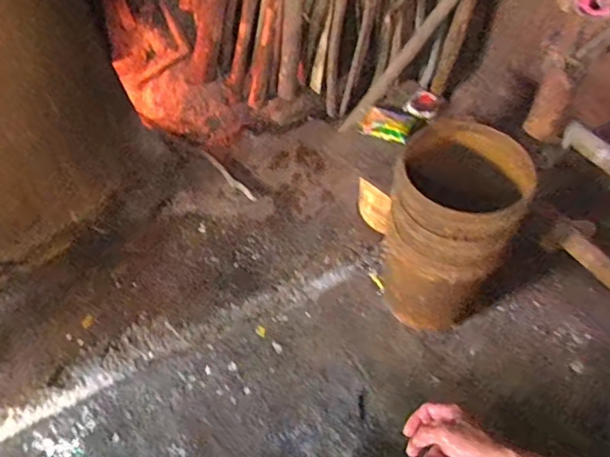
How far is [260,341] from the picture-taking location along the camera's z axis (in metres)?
1.584

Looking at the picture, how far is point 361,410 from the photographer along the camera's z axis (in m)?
1.468

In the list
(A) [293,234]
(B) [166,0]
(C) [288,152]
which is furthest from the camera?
(B) [166,0]

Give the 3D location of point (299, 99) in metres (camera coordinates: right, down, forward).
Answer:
(-0.022, -0.536, 2.206)

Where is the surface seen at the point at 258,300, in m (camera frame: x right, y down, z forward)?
(-0.150, 0.229, 1.703)

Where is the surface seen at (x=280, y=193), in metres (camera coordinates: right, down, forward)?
(-0.092, -0.131, 2.008)

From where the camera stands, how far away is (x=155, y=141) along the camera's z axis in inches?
80.17

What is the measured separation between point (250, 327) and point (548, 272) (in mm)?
939

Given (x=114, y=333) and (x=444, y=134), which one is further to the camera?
(x=114, y=333)

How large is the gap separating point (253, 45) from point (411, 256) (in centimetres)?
122.6

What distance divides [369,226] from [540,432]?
0.809 metres

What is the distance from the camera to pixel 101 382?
5.133ft

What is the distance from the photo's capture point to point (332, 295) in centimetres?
170.0

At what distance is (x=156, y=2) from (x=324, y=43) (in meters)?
0.853

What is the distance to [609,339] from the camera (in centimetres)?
156.5

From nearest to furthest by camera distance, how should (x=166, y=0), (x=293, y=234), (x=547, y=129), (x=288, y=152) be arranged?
(x=547, y=129) → (x=293, y=234) → (x=288, y=152) → (x=166, y=0)

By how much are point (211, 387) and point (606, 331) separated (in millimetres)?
1169

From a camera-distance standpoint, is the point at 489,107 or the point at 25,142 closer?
the point at 25,142

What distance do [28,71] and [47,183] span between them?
0.351 meters

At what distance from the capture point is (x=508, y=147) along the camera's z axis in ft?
4.346

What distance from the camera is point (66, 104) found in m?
1.718

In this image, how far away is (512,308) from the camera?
1.647 m

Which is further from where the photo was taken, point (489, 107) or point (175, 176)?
point (489, 107)
